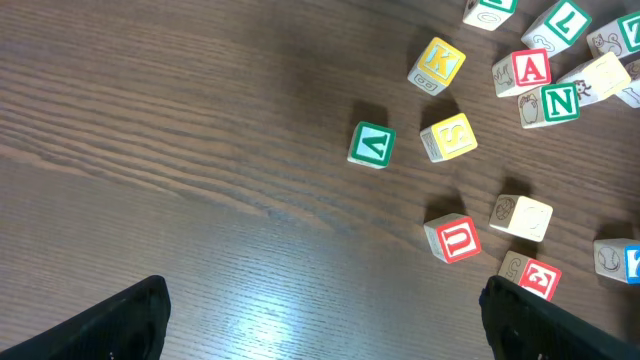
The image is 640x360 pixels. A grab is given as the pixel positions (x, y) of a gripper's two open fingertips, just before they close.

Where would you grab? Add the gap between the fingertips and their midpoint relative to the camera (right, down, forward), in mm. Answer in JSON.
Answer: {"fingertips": [[435, 111], [452, 170]], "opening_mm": 53, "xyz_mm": [105, -35, 281]}

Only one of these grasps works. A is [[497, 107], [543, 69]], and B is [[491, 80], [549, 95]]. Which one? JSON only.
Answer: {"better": "A", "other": "finger_hits_object"}

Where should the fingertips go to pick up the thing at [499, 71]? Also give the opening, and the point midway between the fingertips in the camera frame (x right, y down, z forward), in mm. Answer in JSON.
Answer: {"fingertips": [[502, 49], [541, 139]], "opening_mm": 86, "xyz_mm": [176, -76, 283]}

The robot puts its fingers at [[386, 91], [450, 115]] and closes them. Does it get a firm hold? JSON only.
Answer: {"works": false, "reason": "slips"}

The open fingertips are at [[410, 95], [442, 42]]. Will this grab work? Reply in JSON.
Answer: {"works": true}

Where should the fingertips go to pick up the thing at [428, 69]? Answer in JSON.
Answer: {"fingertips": [[405, 53], [455, 89]]}

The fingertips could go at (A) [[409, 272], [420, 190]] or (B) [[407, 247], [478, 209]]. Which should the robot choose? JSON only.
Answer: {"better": "B", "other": "slips"}

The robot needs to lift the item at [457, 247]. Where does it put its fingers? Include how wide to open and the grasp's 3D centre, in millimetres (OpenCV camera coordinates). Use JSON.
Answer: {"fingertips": [[441, 190], [448, 280]], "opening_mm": 78, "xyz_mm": [106, 47, 279]}

